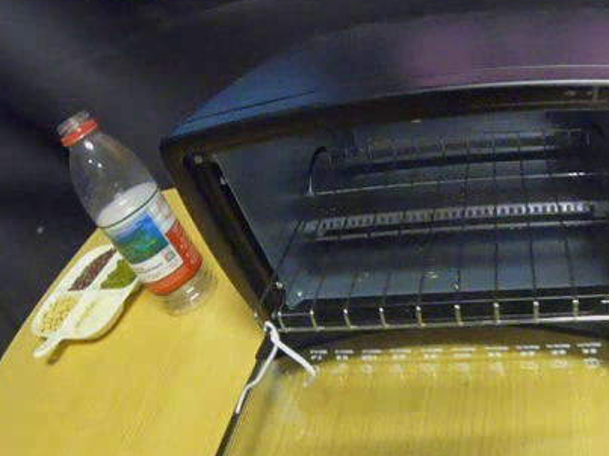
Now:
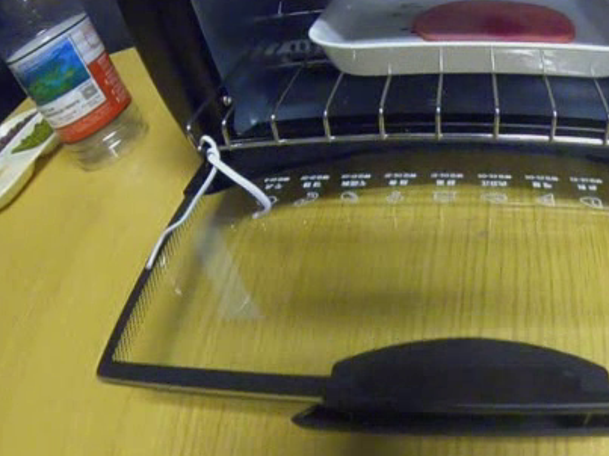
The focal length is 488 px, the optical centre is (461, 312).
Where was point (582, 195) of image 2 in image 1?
[534, 352]
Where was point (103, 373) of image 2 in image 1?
out of view
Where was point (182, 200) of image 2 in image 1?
[255, 362]
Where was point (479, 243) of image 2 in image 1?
[460, 391]
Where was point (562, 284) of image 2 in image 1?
[515, 420]
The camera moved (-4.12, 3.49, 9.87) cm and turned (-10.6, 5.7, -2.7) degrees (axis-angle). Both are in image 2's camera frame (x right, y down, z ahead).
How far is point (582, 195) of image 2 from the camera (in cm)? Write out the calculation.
Same point in image 1: (534, 352)
Lens distortion: too large to triangulate
Depth by eye ~ 23.9 cm
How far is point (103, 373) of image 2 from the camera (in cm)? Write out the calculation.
Same point in image 1: out of view, so can't triangulate
Depth by eye ~ 16.6 cm
